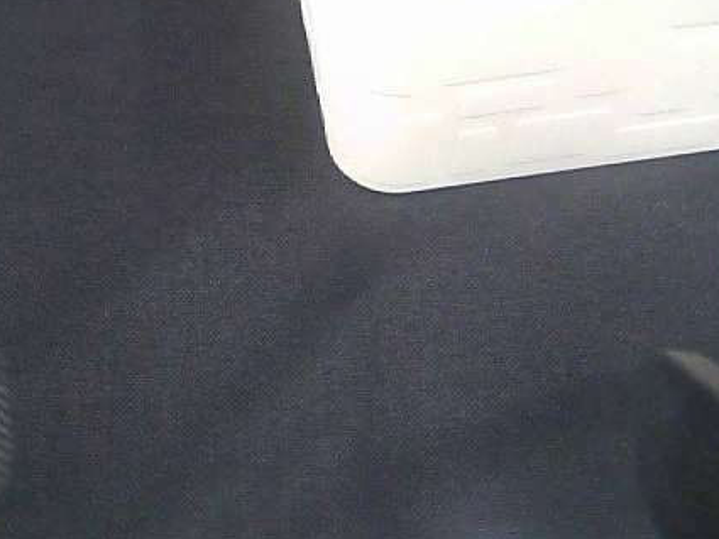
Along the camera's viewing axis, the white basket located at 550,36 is 303 mm out.
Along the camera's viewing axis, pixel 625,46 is 315 mm out.
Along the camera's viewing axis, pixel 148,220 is 392 mm out.
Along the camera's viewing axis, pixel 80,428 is 344 mm out.
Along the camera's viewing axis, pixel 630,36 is 310 mm out.
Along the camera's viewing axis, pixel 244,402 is 352 mm out.
